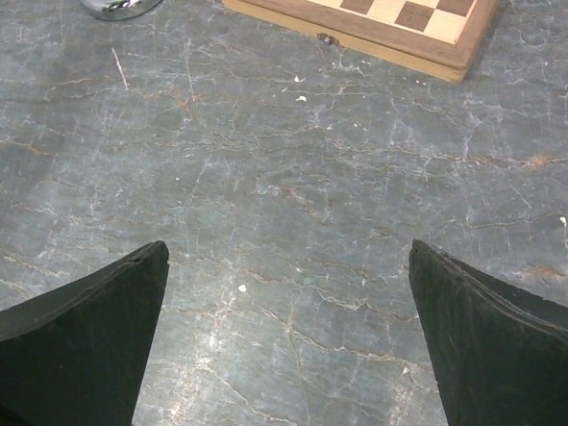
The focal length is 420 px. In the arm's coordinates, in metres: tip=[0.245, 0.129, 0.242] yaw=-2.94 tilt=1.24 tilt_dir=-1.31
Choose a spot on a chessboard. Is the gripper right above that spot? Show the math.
Chessboard: at (409, 16)
Going straight down, the gripper lands at: (338, 308)
Gap right in the picture ≈ 0.086 m
Gap up in the picture ≈ 0.280 m
Picture right, in the arm's axes = (cos(yaw), sin(yaw)) = (cos(-2.94), sin(-2.94)) = (-0.980, -0.200)
Picture up, in the arm's axes = (-sin(yaw), cos(yaw)) = (0.200, -0.980)
Move = gap right × picture right + gap up × picture up = 0.086 × (-0.980, -0.200) + 0.280 × (0.200, -0.980) = (-0.028, -0.292) m
Goal = tip + move = (0.245, 0.129) + (-0.028, -0.292) = (0.217, -0.163) m
Distance to move = √((-0.028)² + (-0.292)²) = 0.293 m
Lined up (within 0.02 m)? 0.293 ≥ 0.02, so no
